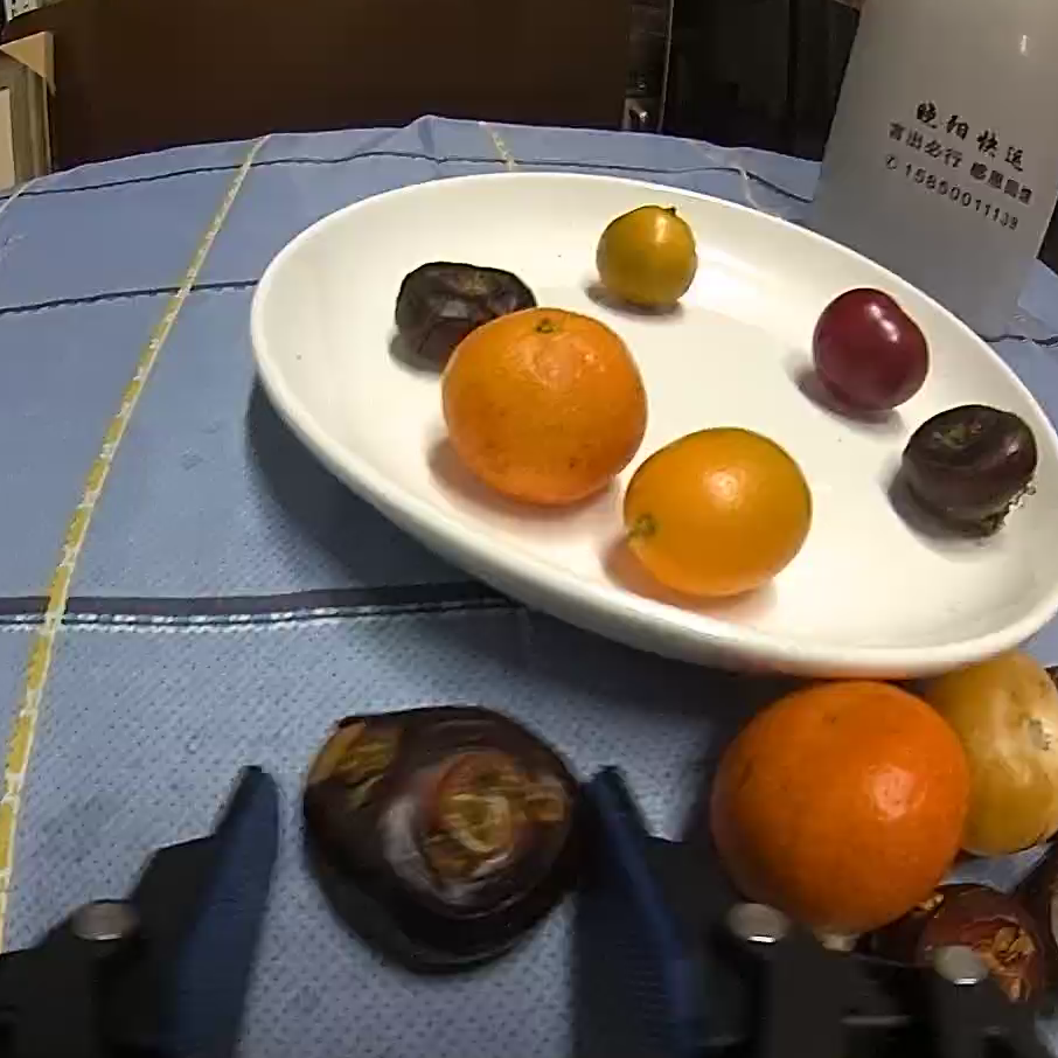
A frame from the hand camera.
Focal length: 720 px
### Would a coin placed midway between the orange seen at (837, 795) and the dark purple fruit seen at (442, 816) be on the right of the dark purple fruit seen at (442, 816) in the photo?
yes

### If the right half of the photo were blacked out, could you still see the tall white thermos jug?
no

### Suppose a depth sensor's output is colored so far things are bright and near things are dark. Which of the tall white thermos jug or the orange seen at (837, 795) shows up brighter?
the tall white thermos jug

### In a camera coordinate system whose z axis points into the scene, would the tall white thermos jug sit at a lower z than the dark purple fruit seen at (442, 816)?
no

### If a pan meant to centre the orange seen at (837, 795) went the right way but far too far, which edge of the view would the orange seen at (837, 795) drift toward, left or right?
left

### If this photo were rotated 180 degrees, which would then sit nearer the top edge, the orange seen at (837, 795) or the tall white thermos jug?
the orange

